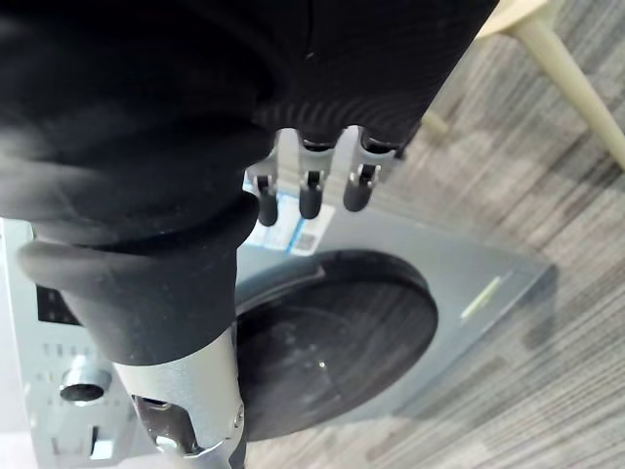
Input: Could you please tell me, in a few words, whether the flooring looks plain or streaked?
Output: Streaked
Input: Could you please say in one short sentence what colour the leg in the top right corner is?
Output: The leg is a pale cream colour.
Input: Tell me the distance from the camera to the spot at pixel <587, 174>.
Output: approximately 0.534 m
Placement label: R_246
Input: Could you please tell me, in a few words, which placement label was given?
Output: R_246
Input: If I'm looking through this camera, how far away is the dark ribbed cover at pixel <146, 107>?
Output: approximately 0.043 m
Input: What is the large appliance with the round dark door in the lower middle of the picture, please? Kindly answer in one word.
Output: Washer
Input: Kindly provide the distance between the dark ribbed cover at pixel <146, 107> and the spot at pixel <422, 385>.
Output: approximately 0.900 m
